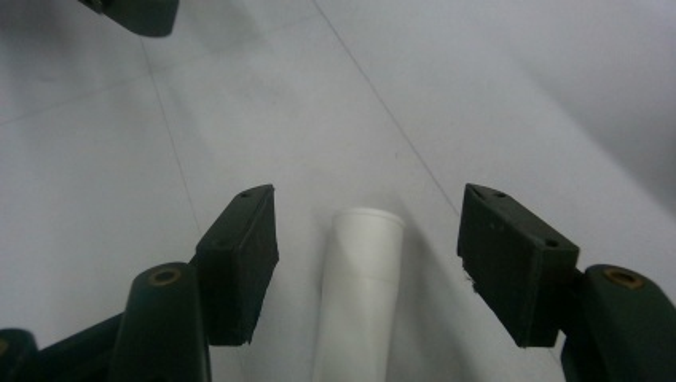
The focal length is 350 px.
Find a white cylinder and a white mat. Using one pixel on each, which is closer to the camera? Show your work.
White cylinder: pixel (361, 293), depth ≈ 10.8 cm
White mat: pixel (495, 102), depth ≈ 15.5 cm
Comparison: 10.8 < 15.5
Closer: white cylinder
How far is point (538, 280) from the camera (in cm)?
6.7
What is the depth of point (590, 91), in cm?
15.6
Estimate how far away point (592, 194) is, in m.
0.134
